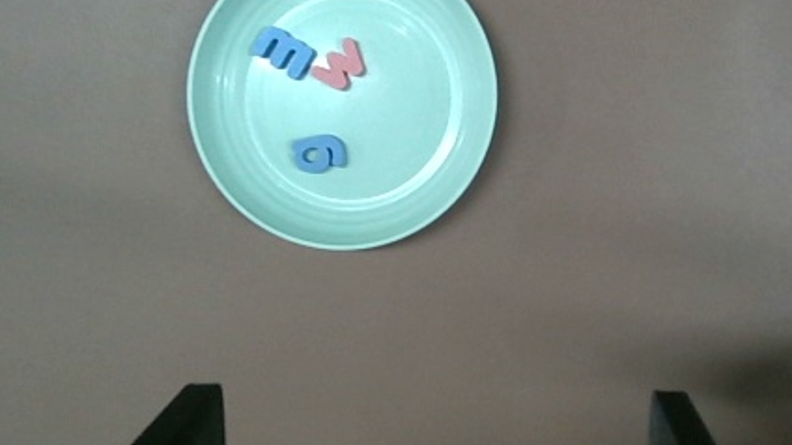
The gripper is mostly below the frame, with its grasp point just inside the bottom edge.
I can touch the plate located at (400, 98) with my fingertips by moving 4.6cm to the left, 7.0cm up and 32.9cm forward.
